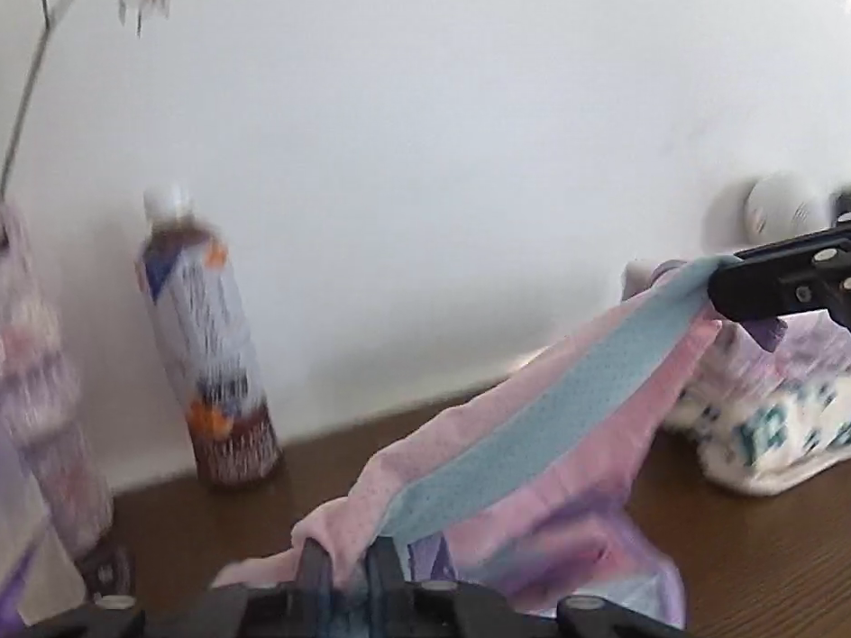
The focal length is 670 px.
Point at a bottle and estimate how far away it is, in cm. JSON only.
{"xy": [185, 275], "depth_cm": 40.6}
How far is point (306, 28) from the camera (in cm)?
42.2
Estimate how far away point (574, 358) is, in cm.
17.2
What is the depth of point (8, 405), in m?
0.36
